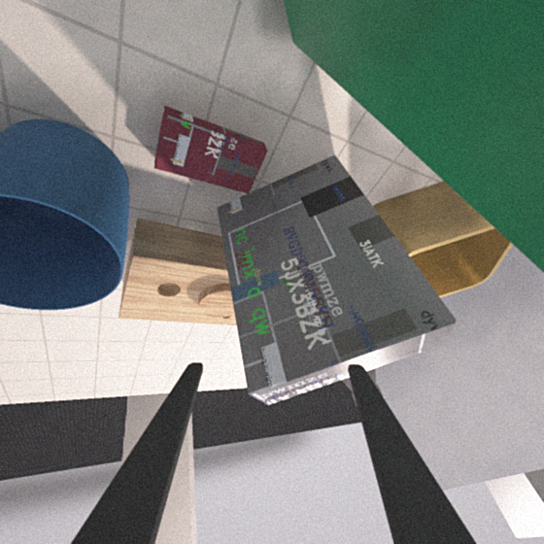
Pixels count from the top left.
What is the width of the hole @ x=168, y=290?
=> 0.02 m
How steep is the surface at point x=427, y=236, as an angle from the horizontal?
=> 90°
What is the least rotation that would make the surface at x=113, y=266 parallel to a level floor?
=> 89°
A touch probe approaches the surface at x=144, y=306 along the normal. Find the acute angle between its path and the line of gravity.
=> 0°
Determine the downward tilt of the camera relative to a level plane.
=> 39°
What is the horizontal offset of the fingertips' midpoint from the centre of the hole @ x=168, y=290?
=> 0.09 m
